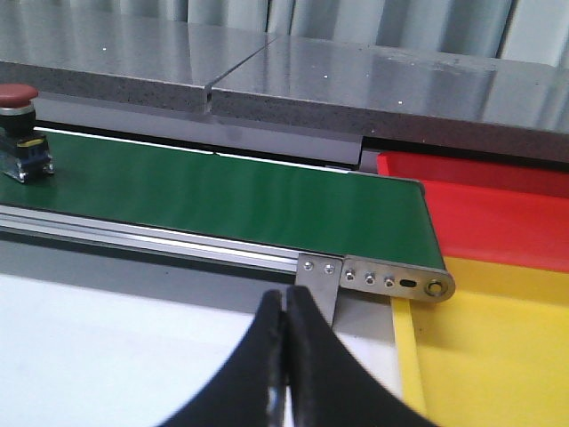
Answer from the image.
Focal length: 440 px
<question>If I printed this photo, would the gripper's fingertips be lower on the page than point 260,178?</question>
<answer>Yes.</answer>
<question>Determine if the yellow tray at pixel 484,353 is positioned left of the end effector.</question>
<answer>no</answer>
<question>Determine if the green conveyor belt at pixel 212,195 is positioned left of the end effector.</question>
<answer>yes</answer>
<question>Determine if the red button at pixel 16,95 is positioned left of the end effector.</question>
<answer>yes</answer>
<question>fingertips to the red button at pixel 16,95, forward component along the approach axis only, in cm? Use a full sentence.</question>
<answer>For the fingertips to be even with the red button at pixel 16,95, the arm must advance 25.9 cm.</answer>
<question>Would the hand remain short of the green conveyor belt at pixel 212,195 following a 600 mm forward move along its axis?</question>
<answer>no</answer>
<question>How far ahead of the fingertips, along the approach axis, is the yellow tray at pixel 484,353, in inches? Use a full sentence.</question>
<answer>The approach-axis offset between the TCP and the yellow tray at pixel 484,353 is 7.0 in.</answer>
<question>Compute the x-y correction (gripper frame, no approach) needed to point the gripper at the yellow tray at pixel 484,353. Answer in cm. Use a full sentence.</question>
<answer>The alignment correction needed for the yellow tray at pixel 484,353 in the gripper's own frame is 15.1 cm right and 15.5 cm down.</answer>
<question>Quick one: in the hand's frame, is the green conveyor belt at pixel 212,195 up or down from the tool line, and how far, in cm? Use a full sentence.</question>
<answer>The up/down move of the end effector in its own frame that lines it up with the green conveyor belt at pixel 212,195 is 5.8 cm down.</answer>
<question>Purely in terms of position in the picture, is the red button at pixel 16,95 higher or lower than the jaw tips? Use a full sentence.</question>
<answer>In the picture, the red button at pixel 16,95 appears higher than the jaw tips.</answer>
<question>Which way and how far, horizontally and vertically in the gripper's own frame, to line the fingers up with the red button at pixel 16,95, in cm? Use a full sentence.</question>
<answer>In the gripper's frame, pointing the fingers straight at the red button at pixel 16,95 calls for a shift of 21.6 cm left and 2.8 cm up.</answer>
